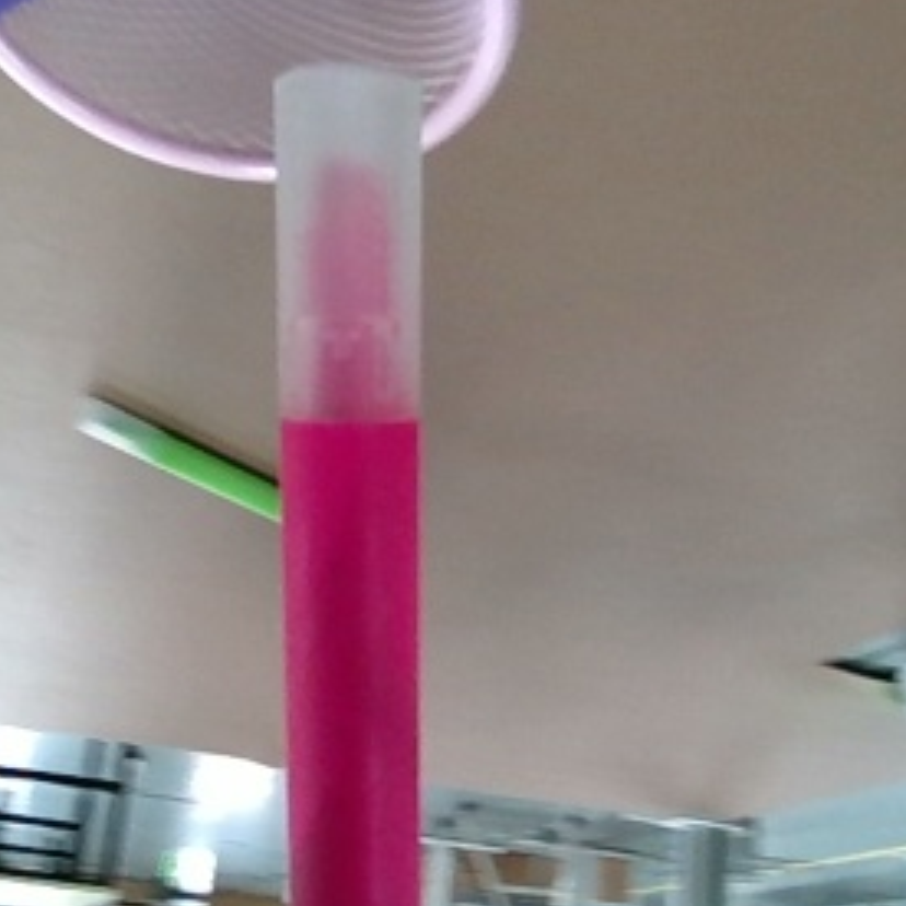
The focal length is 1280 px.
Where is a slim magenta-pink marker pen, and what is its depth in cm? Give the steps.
Pixel: (352, 625)
Edges: (287, 641), (418, 641)
Apparent span = 418 − 287 = 131 px
Real span ≈ 1.4 cm
Distance from the camera = focal length × real span ÷ apparent span = 1280 × 1.4 ÷ 131 = 13.7 cm
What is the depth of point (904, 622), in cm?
71.7
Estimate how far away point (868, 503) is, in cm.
57.3
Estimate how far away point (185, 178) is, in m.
0.393
